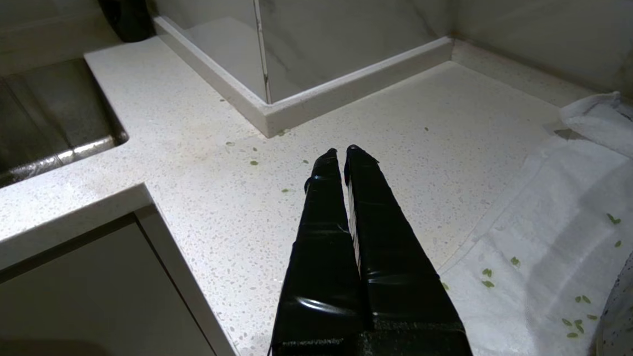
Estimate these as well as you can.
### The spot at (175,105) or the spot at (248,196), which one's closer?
The spot at (248,196).

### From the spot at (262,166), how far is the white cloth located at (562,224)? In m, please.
Around 0.360 meters.

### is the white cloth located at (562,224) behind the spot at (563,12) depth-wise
No.

